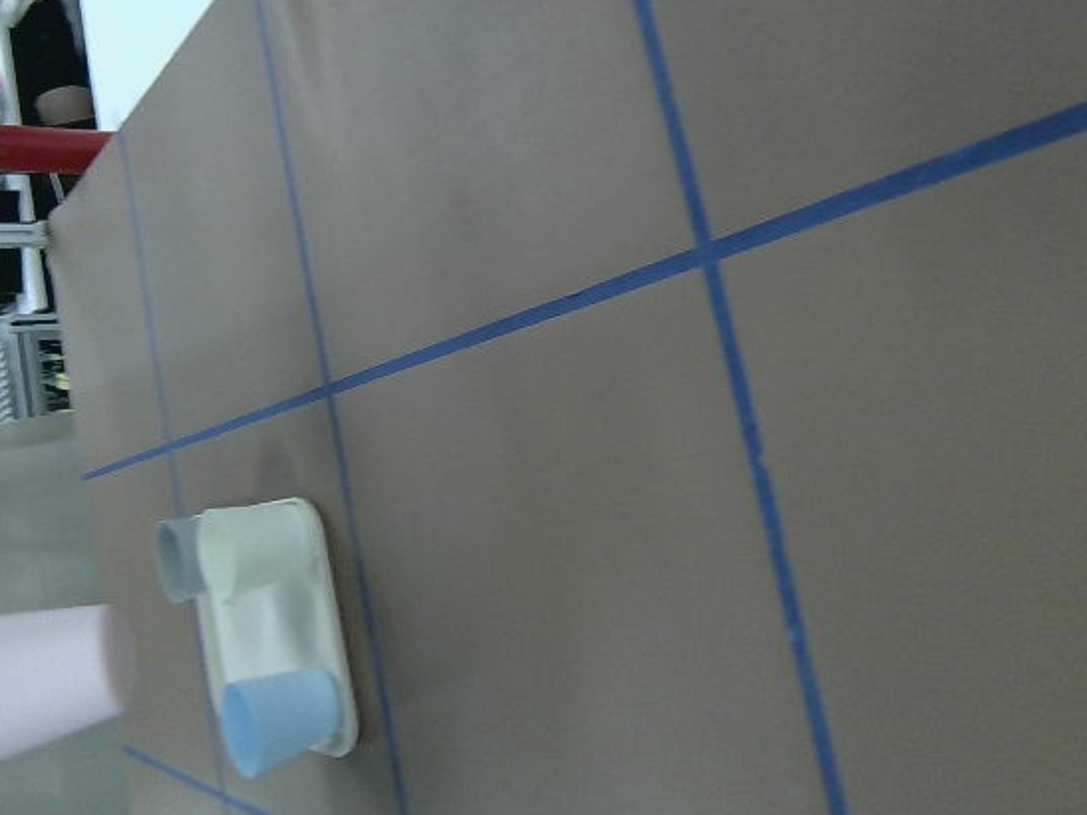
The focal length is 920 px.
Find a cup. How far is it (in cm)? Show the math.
Position in the image: (281, 714)
Edges: (223, 735), (341, 705)
Apparent size = √((341 − 223)² + (735 − 705)²) = 122 px
Real size ≈ 10.7 cm
Depth = focal length × real size / apparent size = 920 × 10.7 / 122 = 80.7 cm
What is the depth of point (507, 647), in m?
0.600
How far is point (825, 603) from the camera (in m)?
0.415
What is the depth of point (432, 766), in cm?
68.2
